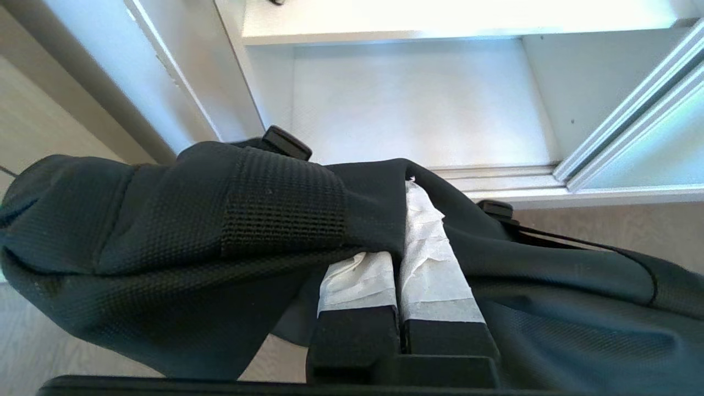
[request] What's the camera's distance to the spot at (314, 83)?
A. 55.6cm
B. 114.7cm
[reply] B
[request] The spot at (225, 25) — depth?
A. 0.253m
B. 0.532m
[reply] B
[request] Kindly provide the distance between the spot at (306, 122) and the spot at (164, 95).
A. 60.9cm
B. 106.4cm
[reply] A
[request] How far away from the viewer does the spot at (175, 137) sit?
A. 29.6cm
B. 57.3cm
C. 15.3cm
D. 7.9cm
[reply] B
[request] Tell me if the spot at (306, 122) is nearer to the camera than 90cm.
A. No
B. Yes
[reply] A
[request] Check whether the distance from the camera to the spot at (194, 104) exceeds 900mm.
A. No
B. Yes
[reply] A
